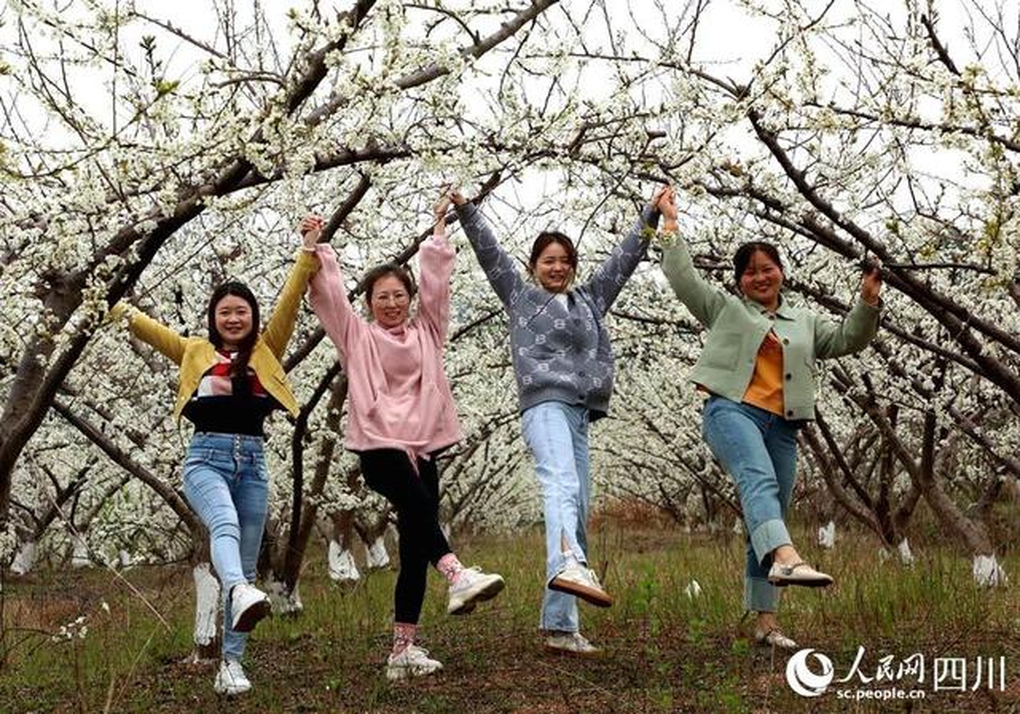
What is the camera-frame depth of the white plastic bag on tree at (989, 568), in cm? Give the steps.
Edges: (972, 573), (1006, 573)
Actual size across the line of sight ≈ 23.4 cm
Size in the image = 1006 - 972 = 34 px
Focal length ≈ 1190 px
Depth = focal length × actual size / size in the image = 1190 × 23.4 / 34 = 819.0 cm
